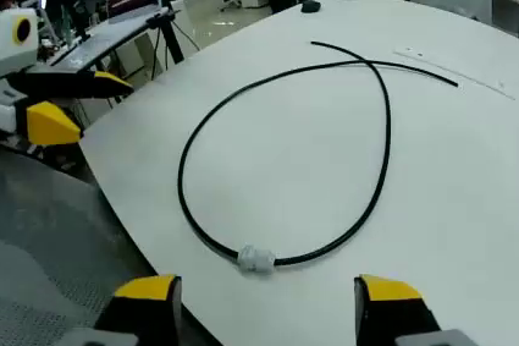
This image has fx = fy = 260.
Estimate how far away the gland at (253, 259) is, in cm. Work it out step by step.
Real size ≈ 3.3 cm
Edges: (237, 259), (274, 259)
Size in pixels = 274 − 237 = 37 px
Depth = focal length × real size / size in pixels = 260 × 3.3 / 37 = 23.2 cm
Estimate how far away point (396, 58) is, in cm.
44.9
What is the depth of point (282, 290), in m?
0.206
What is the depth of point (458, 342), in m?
0.046
